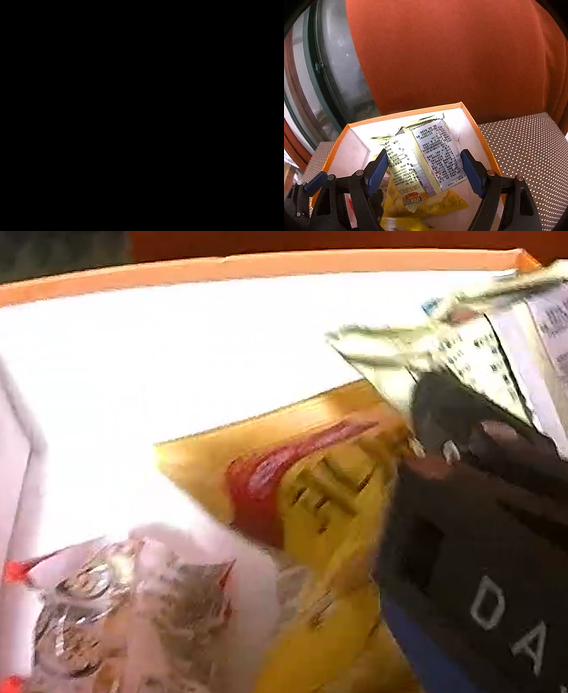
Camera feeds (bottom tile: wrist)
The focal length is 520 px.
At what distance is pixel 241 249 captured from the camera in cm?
28.0

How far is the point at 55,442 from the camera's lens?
11.54 inches

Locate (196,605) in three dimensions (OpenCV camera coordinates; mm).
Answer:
(-34, 59, 206)

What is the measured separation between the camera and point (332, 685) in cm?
14.3

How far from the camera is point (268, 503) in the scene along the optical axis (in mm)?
195

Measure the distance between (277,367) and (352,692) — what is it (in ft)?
0.594

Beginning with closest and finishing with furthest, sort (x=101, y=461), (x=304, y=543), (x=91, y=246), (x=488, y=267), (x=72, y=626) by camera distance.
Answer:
(x=72, y=626) < (x=304, y=543) < (x=488, y=267) < (x=101, y=461) < (x=91, y=246)

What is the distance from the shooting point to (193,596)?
0.207 metres

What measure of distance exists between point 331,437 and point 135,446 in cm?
15.4

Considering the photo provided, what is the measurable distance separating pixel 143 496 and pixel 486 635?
23.6 centimetres

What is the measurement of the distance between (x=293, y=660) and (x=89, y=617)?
2.77 inches

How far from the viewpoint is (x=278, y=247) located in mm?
282

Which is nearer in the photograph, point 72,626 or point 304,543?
point 72,626

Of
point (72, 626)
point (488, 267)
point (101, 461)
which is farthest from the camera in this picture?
point (101, 461)

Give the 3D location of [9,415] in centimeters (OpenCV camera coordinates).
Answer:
(-15.2, -2.4, 26.2)

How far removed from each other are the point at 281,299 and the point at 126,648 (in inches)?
6.80

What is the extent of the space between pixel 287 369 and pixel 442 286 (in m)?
0.095

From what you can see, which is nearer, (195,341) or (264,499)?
(264,499)

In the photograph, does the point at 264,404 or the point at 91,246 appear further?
the point at 91,246

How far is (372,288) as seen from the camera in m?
0.251

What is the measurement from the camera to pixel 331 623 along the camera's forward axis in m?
0.152

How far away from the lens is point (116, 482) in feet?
0.930

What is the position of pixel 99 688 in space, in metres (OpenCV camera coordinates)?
(-0.054, 0.074, 0.148)
